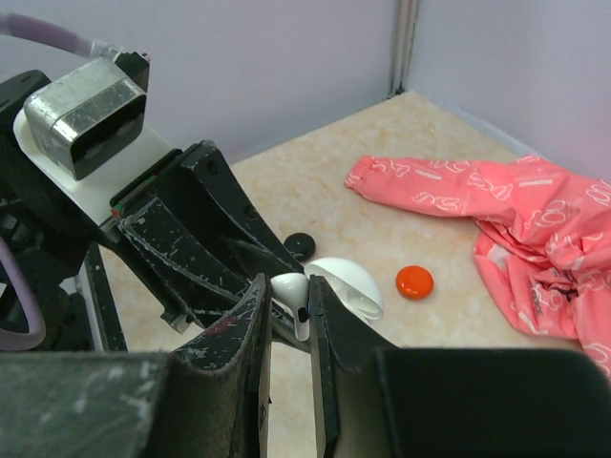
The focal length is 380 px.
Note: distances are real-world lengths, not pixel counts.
The segment joining the spot at [121, 102] and the spot at [456, 312] has a length of 0.452 metres.
Between the spot at [470, 52] and the spot at [448, 414], the distance is 0.799 metres.
The distance from the camera to the spot at [456, 312] is 0.480 metres.
In the depth comparison of the spot at [448, 414] and the spot at [121, 102], the closer one is the spot at [448, 414].
From the lens, the spot at [455, 49] is about 0.711 metres away.
